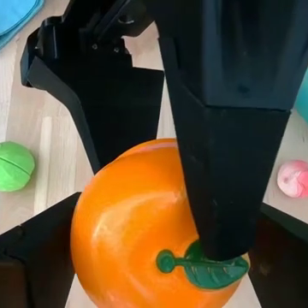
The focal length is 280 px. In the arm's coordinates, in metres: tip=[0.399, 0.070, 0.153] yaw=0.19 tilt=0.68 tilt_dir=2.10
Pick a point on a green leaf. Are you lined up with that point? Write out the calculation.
Green leaf: at (201, 271)
Going straight down, the gripper lands at: (160, 205)
Offset right in the picture ~ 0.015 m
Offset up in the picture ~ -0.021 m
Picture right, in the arm's axes = (cos(yaw), sin(yaw)) = (cos(0.19), sin(0.19)) = (0.982, 0.189)
Picture up, in the arm's axes = (-sin(yaw), cos(yaw)) = (-0.189, 0.982)
Move = offset right * picture right + offset up * picture up = 0.015 * (0.982, 0.189) + (-0.021) * (-0.189, 0.982) = (0.019, -0.018) m
Target = tip + move = (0.399, 0.070) + (0.019, -0.018) = (0.418, 0.052) m
Length of the move = sqrt(0.019**2 + (-0.018)**2) = 0.026 m
Lined up (within 0.02 m)? 0.026 >= 0.02, so no
